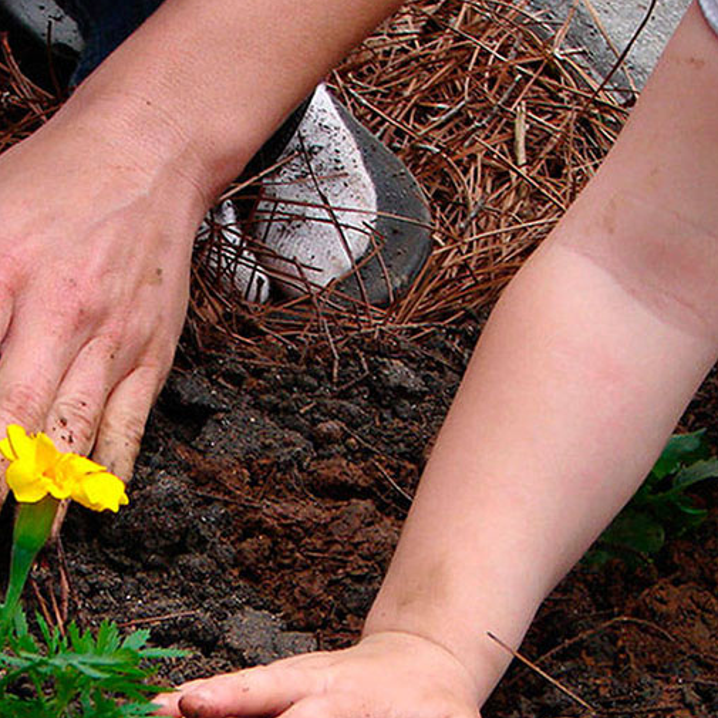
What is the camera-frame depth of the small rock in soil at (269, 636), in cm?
88.4
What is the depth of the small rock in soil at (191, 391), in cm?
98.3
